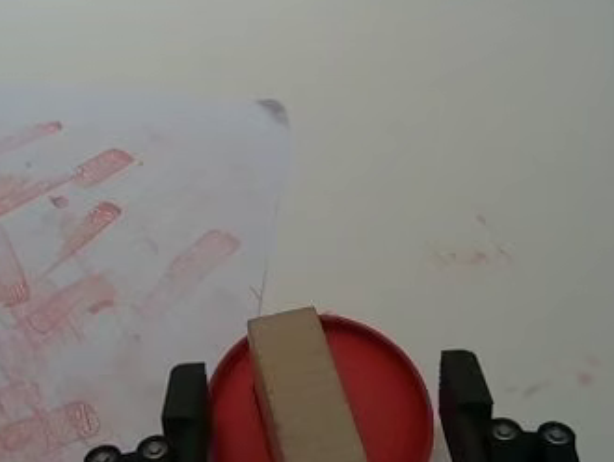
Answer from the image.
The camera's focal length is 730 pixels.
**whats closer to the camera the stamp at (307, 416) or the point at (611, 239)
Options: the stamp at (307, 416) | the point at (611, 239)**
the stamp at (307, 416)

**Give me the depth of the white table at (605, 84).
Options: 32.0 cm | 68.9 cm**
32.0 cm

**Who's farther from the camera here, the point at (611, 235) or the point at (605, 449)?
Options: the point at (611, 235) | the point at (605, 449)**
the point at (611, 235)

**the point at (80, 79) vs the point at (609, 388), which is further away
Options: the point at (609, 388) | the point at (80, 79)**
the point at (80, 79)

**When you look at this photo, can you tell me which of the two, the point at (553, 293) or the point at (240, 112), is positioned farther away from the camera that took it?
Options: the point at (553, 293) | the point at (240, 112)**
the point at (240, 112)

